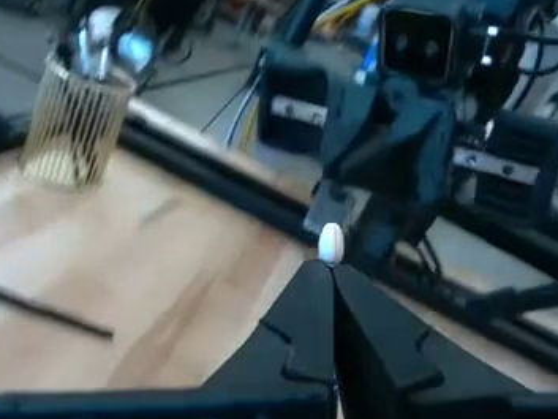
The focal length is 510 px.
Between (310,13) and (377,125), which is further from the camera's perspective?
(310,13)

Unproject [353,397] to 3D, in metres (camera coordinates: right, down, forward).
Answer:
(0.012, 0.030, 0.083)

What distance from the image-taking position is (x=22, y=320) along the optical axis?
12.56 inches

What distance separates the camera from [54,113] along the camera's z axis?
0.452 metres

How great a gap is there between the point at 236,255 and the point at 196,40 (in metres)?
4.319

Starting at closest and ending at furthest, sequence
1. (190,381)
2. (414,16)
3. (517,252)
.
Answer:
1. (414,16)
2. (190,381)
3. (517,252)

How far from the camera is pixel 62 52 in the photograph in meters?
0.450

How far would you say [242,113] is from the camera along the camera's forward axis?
1028 millimetres

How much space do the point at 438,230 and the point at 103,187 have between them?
1.798ft

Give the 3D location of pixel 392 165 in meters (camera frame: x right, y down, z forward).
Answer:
(0.062, -0.024, 0.277)

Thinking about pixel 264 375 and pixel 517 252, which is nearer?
pixel 264 375

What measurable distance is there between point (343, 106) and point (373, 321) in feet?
0.765

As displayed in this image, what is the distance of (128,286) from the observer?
0.389 meters

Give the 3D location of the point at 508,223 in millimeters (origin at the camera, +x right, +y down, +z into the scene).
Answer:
(130, 8, 288)

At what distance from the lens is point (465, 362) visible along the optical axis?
0.215 ft

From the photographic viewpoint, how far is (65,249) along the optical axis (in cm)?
39.5

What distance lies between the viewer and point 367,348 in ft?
0.241

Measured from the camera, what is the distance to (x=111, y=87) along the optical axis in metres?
0.460

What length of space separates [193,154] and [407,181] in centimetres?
38.4

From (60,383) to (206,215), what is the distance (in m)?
0.271

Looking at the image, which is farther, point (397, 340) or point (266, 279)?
point (266, 279)

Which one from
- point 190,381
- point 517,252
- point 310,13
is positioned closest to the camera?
point 190,381

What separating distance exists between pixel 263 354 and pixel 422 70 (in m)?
0.277
